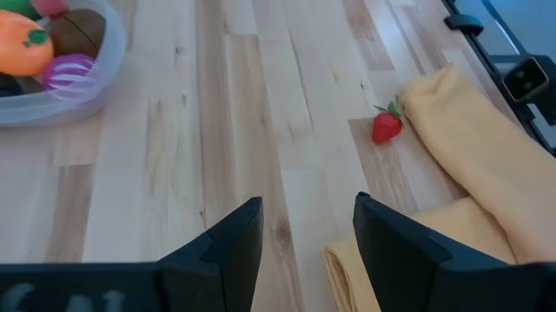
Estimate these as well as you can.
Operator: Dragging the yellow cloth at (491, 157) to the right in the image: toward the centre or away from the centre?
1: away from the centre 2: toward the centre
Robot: 1
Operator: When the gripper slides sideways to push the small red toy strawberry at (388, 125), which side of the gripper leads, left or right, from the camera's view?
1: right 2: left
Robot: 1
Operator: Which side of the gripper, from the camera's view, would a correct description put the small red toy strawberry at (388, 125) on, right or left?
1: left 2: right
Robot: 2
